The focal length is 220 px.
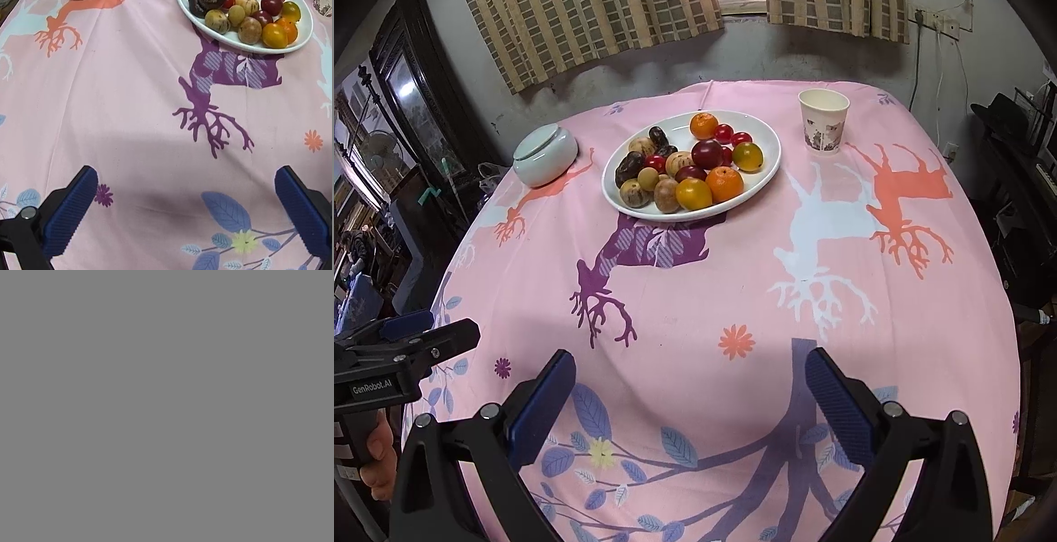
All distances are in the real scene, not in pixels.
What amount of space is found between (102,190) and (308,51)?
1.287 feet

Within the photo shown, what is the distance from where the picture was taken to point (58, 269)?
0.714 ft

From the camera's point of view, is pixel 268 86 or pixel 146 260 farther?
pixel 268 86

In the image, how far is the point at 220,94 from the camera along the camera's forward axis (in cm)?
28.5

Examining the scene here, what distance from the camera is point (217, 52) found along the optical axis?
11.82 inches

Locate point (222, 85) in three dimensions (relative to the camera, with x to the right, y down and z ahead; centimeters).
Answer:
(7.7, -6.7, 29.0)

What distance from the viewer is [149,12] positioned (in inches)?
13.00

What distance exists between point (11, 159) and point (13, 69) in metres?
0.149

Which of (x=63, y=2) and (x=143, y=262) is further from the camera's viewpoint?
(x=63, y=2)

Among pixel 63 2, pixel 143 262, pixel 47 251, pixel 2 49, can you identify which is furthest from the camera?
pixel 63 2

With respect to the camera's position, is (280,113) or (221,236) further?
(280,113)

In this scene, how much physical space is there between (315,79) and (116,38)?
1.081 feet

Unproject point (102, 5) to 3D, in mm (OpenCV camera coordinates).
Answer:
(-121, -229, 336)

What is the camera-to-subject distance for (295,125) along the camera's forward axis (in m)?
0.271

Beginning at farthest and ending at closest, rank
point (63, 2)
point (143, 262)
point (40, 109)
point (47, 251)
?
point (63, 2), point (40, 109), point (143, 262), point (47, 251)

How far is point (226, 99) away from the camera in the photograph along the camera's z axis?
0.930 ft

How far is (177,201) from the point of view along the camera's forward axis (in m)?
0.248

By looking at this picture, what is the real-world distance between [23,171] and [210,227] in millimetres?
248

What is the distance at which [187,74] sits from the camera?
0.295 m

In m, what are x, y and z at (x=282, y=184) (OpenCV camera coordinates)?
(0.060, 0.028, 0.101)

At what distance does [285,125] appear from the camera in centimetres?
27.1

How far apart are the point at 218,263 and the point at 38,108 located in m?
0.309

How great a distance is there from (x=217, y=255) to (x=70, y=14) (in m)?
0.440
